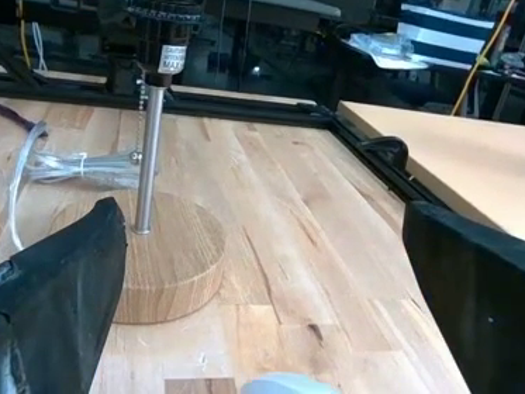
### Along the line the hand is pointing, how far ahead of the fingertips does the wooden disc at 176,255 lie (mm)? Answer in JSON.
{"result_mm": 196}

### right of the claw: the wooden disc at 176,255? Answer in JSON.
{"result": false}

